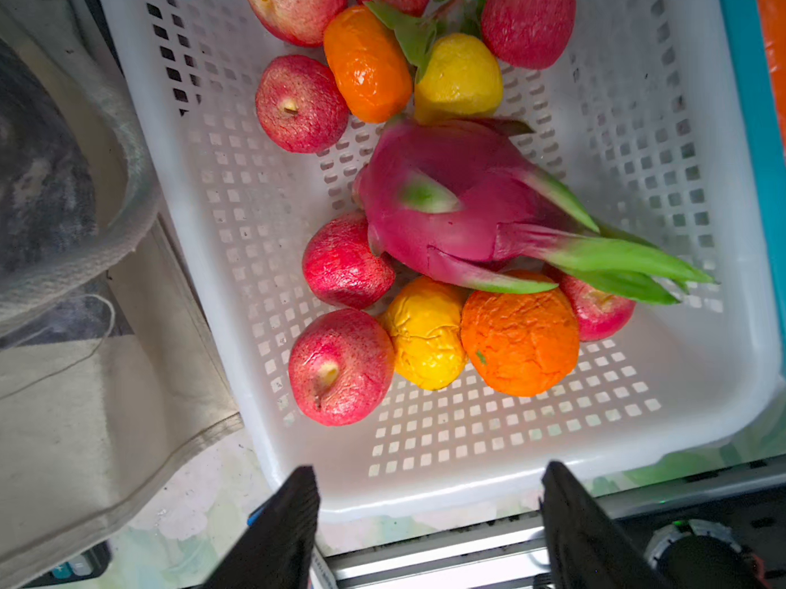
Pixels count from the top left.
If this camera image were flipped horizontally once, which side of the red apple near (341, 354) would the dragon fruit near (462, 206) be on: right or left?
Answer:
Left
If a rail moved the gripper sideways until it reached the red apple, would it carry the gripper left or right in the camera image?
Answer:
Left
